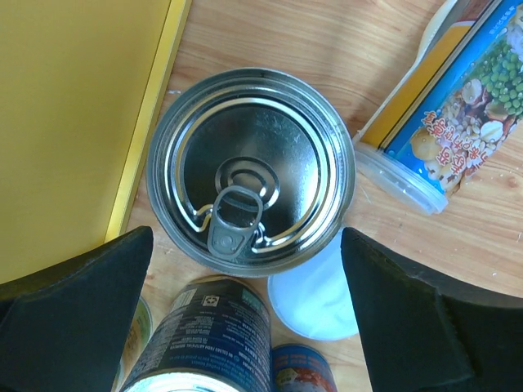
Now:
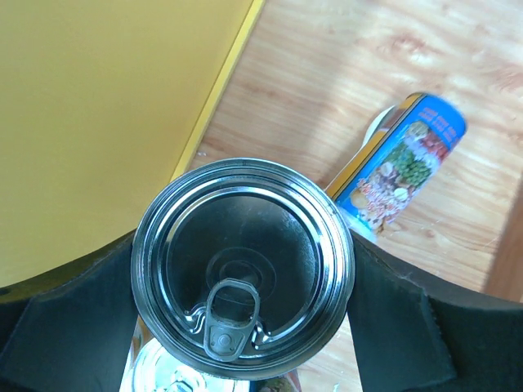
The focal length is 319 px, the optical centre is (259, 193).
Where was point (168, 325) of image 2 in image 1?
moved
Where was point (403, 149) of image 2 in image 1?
[502, 54]
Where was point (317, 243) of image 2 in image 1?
moved
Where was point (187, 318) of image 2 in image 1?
moved
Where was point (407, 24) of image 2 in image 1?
out of view
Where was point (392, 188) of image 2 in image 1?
[479, 122]
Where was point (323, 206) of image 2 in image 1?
moved
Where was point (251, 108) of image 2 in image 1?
[241, 11]
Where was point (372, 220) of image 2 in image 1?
[446, 178]
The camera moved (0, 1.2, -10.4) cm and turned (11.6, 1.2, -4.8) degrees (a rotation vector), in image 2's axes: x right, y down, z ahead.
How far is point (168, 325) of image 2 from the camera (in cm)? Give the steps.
Match in image 1: it moved, so can't triangulate
Estimated depth: about 11.8 cm
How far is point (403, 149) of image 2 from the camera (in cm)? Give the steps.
Match in image 1: (502, 54)
Lens distortion: small
Corrected for the turn = (502, 54) rotated by (-11.6, -1.2, 4.8) degrees = (486, 145)
Shift in x = 486 - 403 = 83 px
Pixels from centre = 486 - 259 = 227 px
Depth = (focal length * move right - pixels from centre * move ahead) / shift = (319 * 0 - 227 * (-10.4)) / 83 = (0 - (-2360.8)) / 83 = 2360.8 / 83 = 28.4 cm
